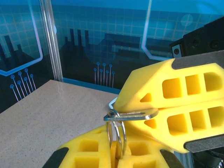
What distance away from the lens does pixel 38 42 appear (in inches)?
27.21

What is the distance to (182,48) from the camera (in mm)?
127

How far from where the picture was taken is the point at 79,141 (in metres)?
0.070

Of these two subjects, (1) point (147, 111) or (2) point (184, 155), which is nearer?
(1) point (147, 111)

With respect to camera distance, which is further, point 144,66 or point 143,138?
point 144,66

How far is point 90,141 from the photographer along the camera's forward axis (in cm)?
7.1

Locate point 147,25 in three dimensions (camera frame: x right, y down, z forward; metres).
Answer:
(0.154, -0.250, 0.583)

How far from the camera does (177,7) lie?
520mm

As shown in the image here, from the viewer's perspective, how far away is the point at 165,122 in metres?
0.066

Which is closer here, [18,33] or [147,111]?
[147,111]

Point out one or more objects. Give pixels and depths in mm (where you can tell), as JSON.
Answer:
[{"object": "keyring", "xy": [120, 134]}, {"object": "flat metal key", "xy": [138, 114], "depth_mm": 63}]

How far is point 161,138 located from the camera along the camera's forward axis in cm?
6.6

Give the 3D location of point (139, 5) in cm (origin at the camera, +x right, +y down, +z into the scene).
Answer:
(11.4, -32.3, 55.5)

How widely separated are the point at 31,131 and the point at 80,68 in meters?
0.422

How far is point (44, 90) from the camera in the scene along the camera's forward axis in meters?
0.736

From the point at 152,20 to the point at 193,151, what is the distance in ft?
1.960

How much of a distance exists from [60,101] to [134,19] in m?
0.508

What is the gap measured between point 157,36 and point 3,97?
717 millimetres
